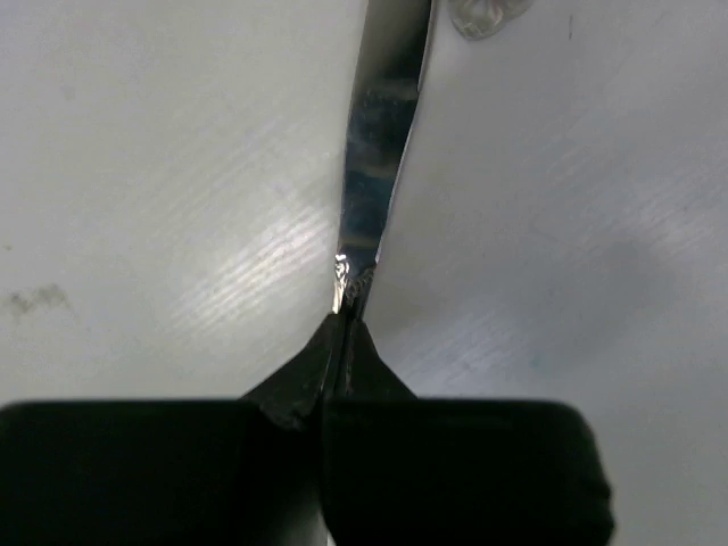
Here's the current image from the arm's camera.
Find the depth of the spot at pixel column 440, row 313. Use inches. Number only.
6.0
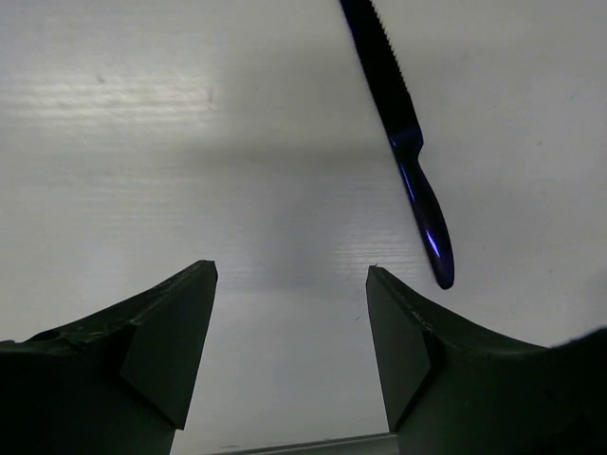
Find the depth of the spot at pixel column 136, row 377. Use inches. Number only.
3.3
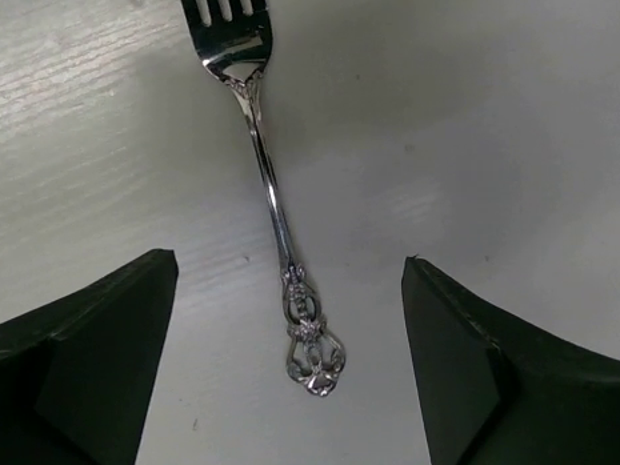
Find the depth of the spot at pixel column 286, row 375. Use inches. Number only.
9.0
